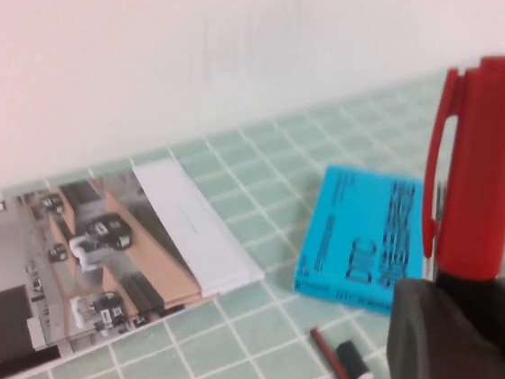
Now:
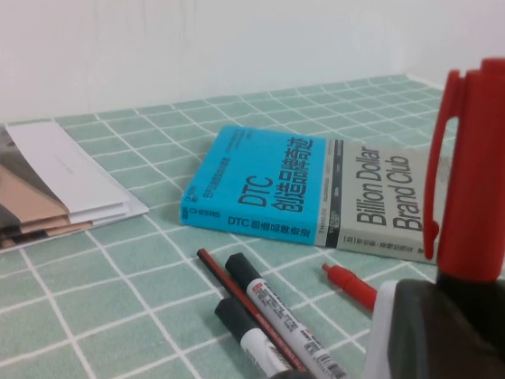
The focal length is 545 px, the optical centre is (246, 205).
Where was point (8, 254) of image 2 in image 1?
[155, 328]
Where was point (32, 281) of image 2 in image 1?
[178, 362]
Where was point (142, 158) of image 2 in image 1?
[252, 201]
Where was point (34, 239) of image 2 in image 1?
[175, 311]
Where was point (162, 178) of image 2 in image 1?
[272, 230]
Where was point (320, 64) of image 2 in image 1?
[424, 62]
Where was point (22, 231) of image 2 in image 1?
[165, 307]
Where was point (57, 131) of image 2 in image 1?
[176, 169]
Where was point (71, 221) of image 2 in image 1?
[203, 295]
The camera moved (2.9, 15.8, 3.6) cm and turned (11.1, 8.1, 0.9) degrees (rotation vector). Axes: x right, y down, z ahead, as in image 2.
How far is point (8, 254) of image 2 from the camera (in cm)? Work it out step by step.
Same point in image 1: (155, 328)
Lens distortion: small
With the camera's turn undone = (155, 328) rotated by (-11.1, -8.1, -0.9) degrees = (67, 455)
Shift in y = 455 - 254 = 201 px
Pixels from centre = 455 - 205 = 250 px
Depth = (focal length × move down - pixels from centre × move ahead) / shift = (545 × 15.8 - 250 × 3.6) / 201 = (8611 - 900) / 201 = 7711 / 201 = 38.4 cm
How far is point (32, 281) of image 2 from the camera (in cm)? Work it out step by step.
Same point in image 1: (178, 362)
Lens distortion: small
With the camera's turn undone = (178, 362) rotated by (-11.1, -8.1, -0.9) degrees = (92, 494)
Shift in y = 494 - 281 = 213 px
Pixels from centre = 494 - 205 = 289 px
Depth = (focal length × move down - pixels from centre × move ahead) / shift = (545 × 15.8 - 289 × 3.6) / 213 = (8611 - 1040.4) / 213 = 7570.6 / 213 = 35.5 cm
